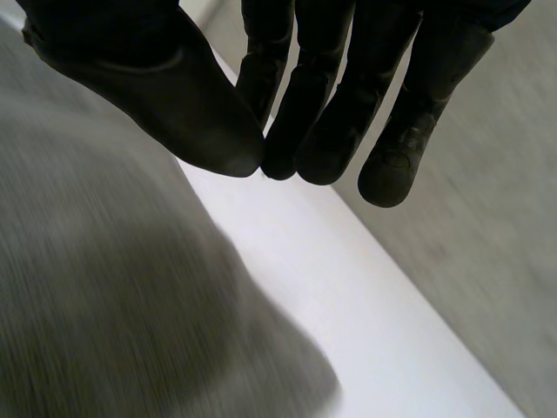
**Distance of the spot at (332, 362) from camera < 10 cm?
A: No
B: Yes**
A

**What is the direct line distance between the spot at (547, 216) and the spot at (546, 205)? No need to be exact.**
2 cm.

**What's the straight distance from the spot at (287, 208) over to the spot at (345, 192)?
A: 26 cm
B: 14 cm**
A

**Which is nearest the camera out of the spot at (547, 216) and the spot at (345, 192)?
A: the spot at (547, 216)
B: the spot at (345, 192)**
A

